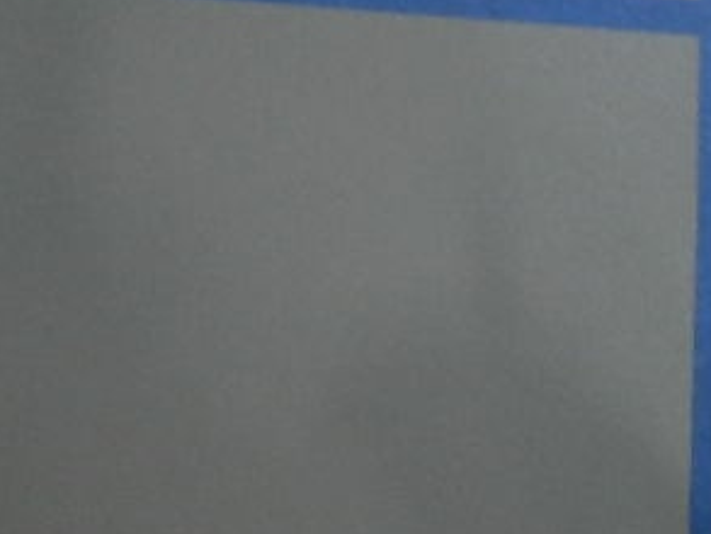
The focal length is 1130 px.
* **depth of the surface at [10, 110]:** 272 millimeters
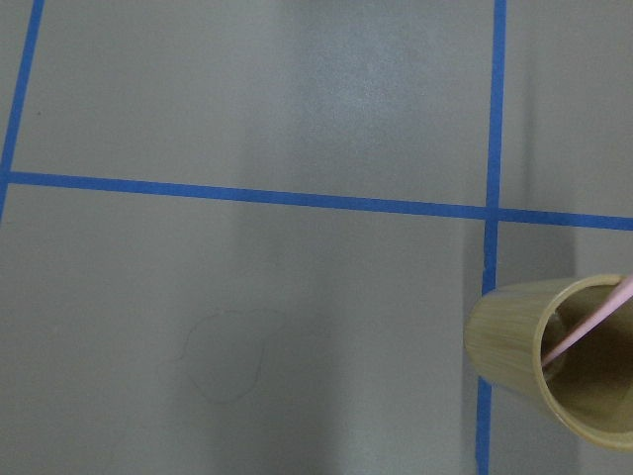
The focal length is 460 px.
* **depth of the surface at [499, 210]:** 358 millimeters
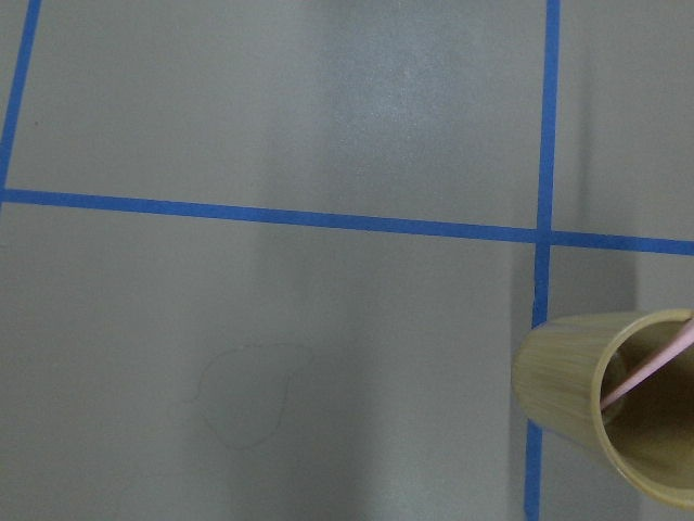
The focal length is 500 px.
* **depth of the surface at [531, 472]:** 330 millimeters
